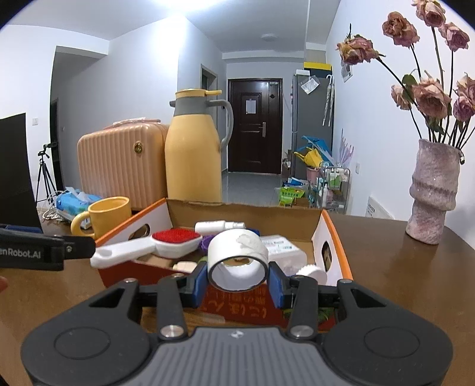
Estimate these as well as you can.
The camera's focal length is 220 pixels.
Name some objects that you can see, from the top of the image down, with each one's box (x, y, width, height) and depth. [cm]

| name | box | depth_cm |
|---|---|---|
| dried pink rose | [337, 35, 43, 30] | 25.1 |
| dried pink rose | [391, 85, 20, 25] | 36.8 |
| yellow thermos jug | [165, 89, 69, 113] | 47.0 |
| pink suitcase | [77, 118, 91, 92] | 49.6 |
| blue tissue pack | [56, 189, 46, 27] | 44.7 |
| yellow mug | [71, 197, 61, 43] | 37.1 |
| cardboard box | [96, 199, 256, 128] | 40.7 |
| white bottle | [195, 220, 51, 16] | 41.8 |

